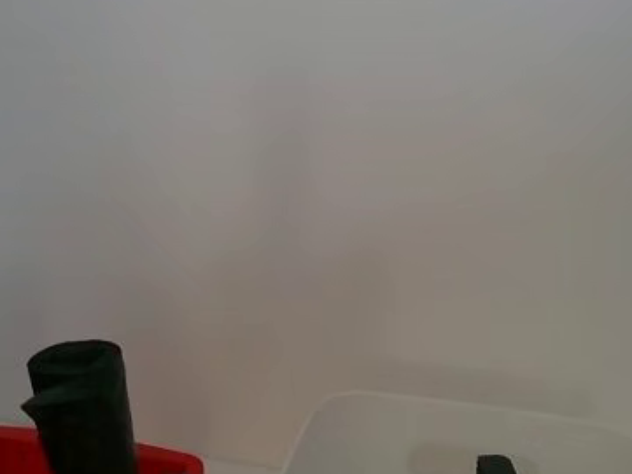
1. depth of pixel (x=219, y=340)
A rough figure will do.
Looks like 50cm.
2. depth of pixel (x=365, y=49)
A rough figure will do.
Looks like 42cm.
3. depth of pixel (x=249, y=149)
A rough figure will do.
Looks like 45cm.
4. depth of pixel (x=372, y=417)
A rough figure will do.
Looks like 41cm.
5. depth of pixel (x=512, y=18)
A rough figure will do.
Looks like 39cm.
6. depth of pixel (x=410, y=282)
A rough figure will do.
Looks like 45cm.
